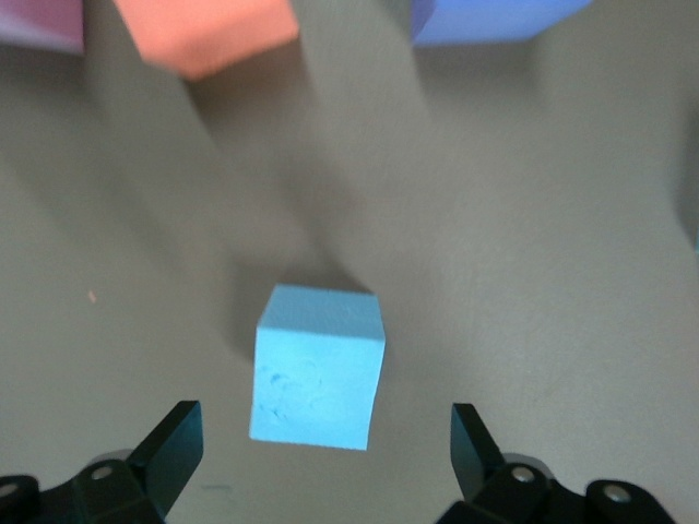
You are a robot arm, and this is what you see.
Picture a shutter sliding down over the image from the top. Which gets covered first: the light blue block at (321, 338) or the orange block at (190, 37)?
the orange block

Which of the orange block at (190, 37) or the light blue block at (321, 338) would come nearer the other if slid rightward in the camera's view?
the orange block

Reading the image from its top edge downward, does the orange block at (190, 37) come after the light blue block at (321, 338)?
no

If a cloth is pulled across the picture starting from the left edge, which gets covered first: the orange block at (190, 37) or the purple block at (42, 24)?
the purple block

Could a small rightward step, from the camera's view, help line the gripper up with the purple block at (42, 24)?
no

